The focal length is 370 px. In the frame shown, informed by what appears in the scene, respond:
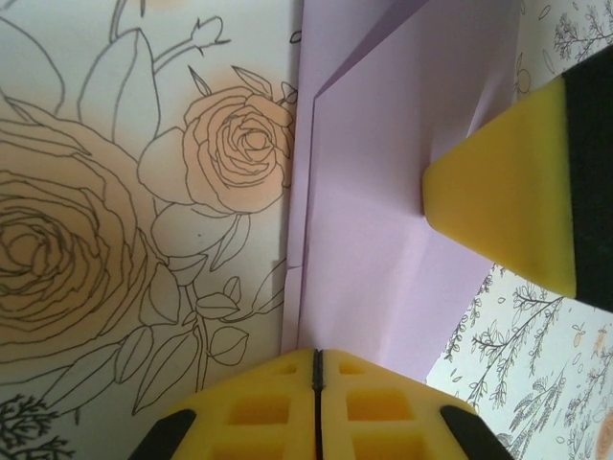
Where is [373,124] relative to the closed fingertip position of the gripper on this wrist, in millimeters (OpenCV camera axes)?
(14, -61, 1)

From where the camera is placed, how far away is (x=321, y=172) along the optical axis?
0.290ft

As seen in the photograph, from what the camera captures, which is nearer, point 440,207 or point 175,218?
point 175,218

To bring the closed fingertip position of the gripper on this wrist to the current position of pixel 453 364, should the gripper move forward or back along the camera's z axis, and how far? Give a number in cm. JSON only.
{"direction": "forward", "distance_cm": 4.2}

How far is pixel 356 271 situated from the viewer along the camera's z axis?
9.8cm

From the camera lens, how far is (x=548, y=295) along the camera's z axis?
178 millimetres

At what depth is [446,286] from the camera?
0.12 meters

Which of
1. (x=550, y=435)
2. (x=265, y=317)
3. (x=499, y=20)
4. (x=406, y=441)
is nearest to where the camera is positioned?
(x=406, y=441)

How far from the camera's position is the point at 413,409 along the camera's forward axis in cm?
6.3

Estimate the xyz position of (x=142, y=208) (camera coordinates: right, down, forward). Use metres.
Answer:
(-0.031, -0.004, 0.068)

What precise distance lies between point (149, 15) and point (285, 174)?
0.129ft

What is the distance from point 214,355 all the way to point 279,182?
40 millimetres

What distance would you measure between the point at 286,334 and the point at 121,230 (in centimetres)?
4.5

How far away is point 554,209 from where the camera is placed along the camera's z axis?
0.06 m

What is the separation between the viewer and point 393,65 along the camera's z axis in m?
0.10

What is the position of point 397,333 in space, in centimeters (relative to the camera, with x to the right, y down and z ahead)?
(2.6, 3.1, 11.3)

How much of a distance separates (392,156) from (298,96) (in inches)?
1.22

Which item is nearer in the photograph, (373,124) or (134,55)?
(134,55)

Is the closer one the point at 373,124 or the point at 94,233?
the point at 94,233

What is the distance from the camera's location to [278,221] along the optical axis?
8.5cm

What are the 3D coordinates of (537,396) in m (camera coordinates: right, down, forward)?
(0.114, 0.083, 0.185)

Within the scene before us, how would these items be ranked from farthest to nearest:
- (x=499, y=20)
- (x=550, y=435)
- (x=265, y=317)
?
(x=550, y=435)
(x=499, y=20)
(x=265, y=317)

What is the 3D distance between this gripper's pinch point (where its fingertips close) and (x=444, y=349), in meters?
0.06

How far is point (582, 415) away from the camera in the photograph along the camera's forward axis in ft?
0.75

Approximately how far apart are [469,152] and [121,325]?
0.08m

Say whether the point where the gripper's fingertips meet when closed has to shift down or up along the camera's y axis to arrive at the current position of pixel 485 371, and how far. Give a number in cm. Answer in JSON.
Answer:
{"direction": "down", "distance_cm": 2.3}

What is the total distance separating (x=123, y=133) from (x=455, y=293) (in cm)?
11.1
